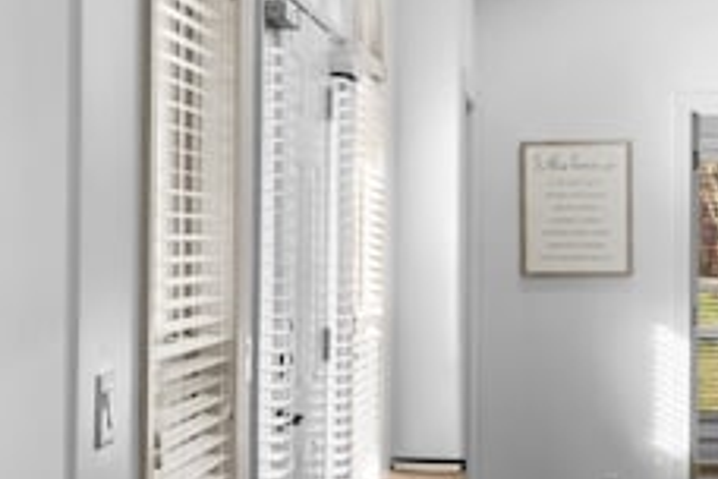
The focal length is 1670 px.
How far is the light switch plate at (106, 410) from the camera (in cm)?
264.1
